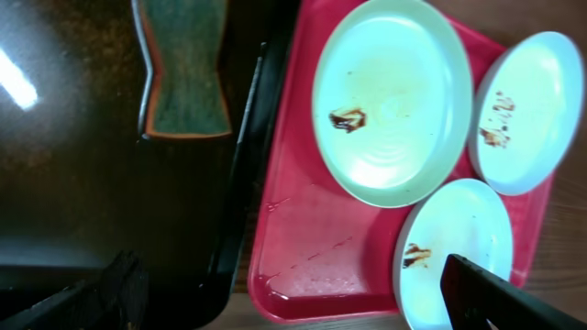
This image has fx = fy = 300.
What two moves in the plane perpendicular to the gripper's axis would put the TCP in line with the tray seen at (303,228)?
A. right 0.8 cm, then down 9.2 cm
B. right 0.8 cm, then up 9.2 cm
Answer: A. right 0.8 cm, then down 9.2 cm
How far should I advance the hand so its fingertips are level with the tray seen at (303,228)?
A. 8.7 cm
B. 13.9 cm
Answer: B. 13.9 cm
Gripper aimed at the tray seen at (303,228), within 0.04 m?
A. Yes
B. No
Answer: B. No
